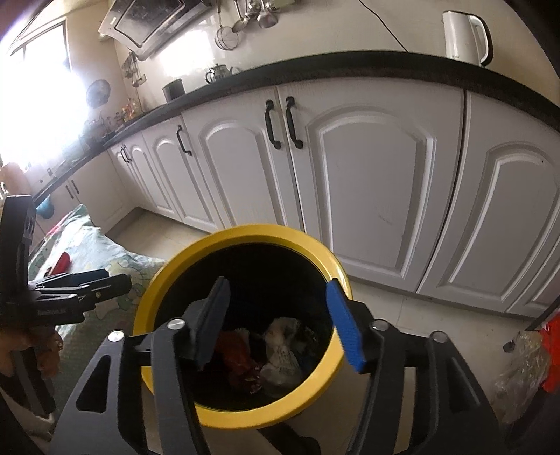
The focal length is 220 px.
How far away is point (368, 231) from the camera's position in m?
0.534

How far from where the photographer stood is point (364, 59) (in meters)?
0.260

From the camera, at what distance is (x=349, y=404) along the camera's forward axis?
0.365 m

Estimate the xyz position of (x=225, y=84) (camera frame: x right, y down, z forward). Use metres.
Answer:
(-0.130, -0.361, 0.434)

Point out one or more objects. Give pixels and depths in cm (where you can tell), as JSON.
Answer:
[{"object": "white kettle", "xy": [465, 31]}, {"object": "yellow-rimmed black trash bin", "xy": [244, 234], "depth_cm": 31.6}]

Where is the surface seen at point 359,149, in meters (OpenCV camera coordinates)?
(0.172, -0.168, 0.408)

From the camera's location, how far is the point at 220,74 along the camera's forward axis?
0.873 meters

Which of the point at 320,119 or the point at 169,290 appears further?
the point at 320,119

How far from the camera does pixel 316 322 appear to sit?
0.355 m

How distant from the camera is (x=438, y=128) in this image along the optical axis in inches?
11.03

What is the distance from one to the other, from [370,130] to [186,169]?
2.338 feet

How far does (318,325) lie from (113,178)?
1.820m

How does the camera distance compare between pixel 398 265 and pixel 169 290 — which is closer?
pixel 169 290

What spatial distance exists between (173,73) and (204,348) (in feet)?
5.815

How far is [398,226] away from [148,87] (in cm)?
213.3

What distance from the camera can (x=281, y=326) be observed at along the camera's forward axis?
1.215 feet

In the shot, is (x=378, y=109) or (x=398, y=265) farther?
(x=398, y=265)

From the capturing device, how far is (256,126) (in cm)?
50.8
